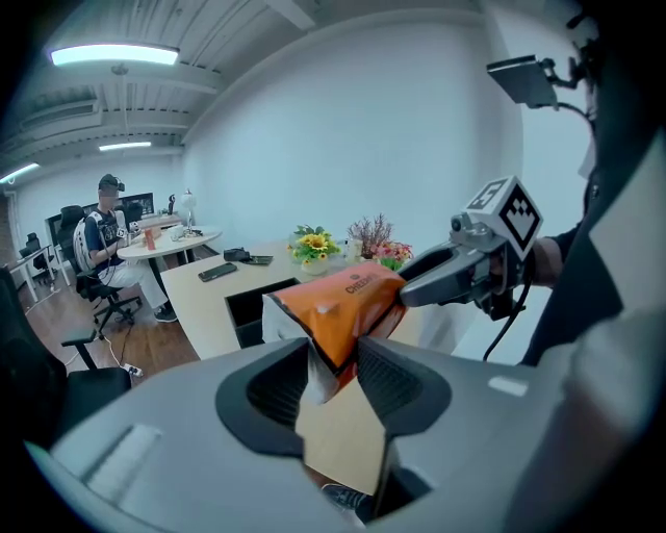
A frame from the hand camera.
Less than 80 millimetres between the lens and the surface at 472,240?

Nope

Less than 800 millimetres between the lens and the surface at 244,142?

Nope

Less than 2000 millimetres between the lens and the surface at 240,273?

Yep

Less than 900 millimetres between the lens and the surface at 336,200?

Nope

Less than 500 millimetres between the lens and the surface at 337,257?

Nope

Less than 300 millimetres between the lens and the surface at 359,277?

Yep

